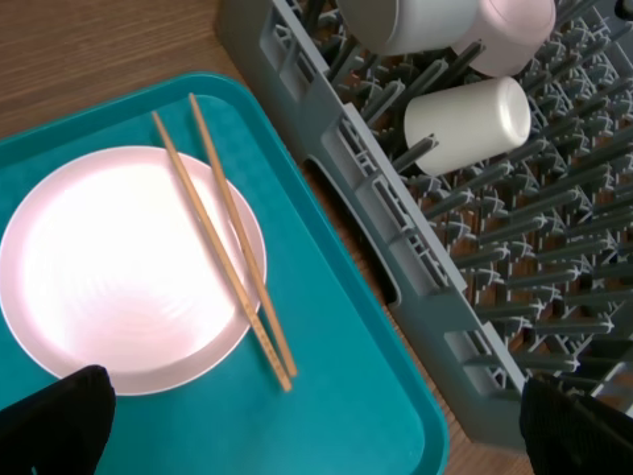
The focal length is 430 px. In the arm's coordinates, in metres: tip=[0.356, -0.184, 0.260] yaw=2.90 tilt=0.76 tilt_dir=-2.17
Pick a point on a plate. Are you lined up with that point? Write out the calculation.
Plate: pixel (116, 301)
Going straight down, the gripper lands at: (214, 359)
Error right in the picture ≈ -0.074 m
Error up in the picture ≈ 0.041 m
Picture right, in the arm's axes = (cos(yaw), sin(yaw)) = (cos(2.90), sin(2.90)) = (-0.971, 0.239)
Picture up, in the arm's axes = (-sin(yaw), cos(yaw)) = (-0.239, -0.971)
Move = error right × picture right + error up × picture up = -0.074 × (-0.971, 0.239) + 0.041 × (-0.239, -0.971) = (0.062, -0.057) m
New position = tip + move = (0.356, -0.184) + (0.062, -0.057) = (0.418, -0.241) m
Length of the move = √(0.062² + (-0.057)²) = 0.084 m
Lined up (within 0.02 m)? 0.084 ≥ 0.02, so no
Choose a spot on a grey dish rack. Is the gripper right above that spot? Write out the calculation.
Grey dish rack: pixel (557, 251)
Going straight down, the gripper lands at: (214, 359)
Error right in the picture ≈ 0.331 m
Error up in the picture ≈ 0.105 m
Picture right, in the arm's axes = (cos(yaw), sin(yaw)) = (cos(2.90), sin(2.90)) = (-0.971, 0.239)
Picture up, in the arm's axes = (-sin(yaw), cos(yaw)) = (-0.239, -0.971)
Move = error right × picture right + error up × picture up = 0.331 × (-0.971, 0.239) + 0.105 × (-0.239, -0.971) = (-0.346, -0.023) m
New position = tip + move = (0.356, -0.184) + (-0.346, -0.023) = (0.010, -0.207) m
Length of the move = √((-0.346)² + (-0.023)²) = 0.347 m
Lined up (within 0.02 m)? 0.347 ≥ 0.02, so no
